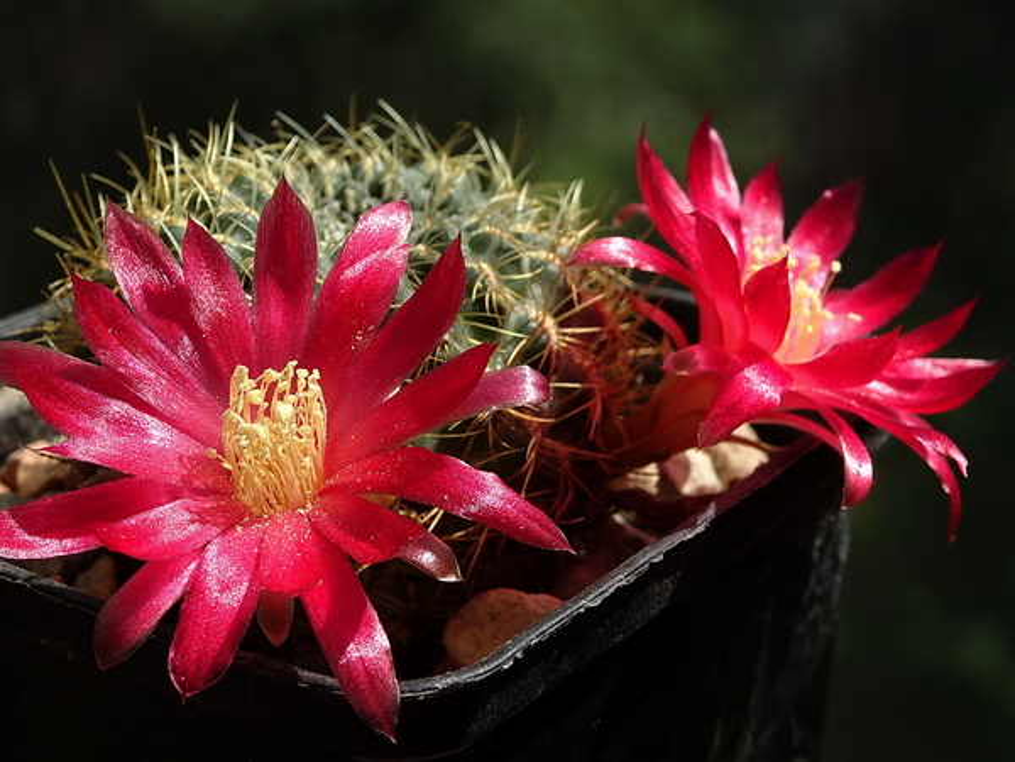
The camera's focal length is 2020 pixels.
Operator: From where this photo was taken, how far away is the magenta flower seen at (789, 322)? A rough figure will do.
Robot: 17 centimetres
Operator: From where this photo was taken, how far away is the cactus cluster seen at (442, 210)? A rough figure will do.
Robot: 19 centimetres
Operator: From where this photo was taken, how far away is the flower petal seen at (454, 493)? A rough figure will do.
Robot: 15 centimetres
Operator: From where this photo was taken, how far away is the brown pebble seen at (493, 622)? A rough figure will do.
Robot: 17 centimetres
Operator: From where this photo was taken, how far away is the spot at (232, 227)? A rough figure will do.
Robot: 18 centimetres
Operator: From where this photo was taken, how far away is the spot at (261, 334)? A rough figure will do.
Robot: 16 centimetres
